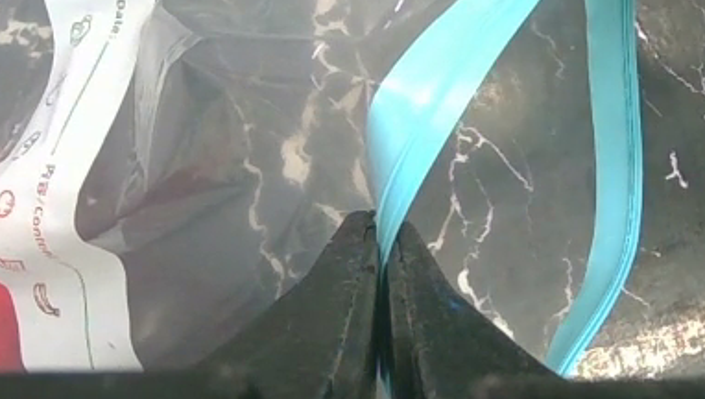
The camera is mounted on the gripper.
Prompt: Estimate the camera's range to the spot at (299,307). Reply in plain English.
Response: It's about 10.0 cm away.

Prompt: depth of the spot at (178,52)
Reply in plain English.
Response: Looks like 33.4 cm.

Prompt: Where along the depth axis is the spot at (423,329), counting from the camera? Reply in plain English.
Response: Somewhere near 9.2 cm.

Prompt: I want to know how far the spot at (694,4) is from the camera. Reply in plain English.
Response: Looks like 33.5 cm.

Prompt: the depth at the spot at (560,54)? Reply in plain English.
Response: Close to 33.4 cm.

Prompt: What's the depth to the spot at (676,124)? Reply in plain English.
Response: The depth is 33.2 cm.

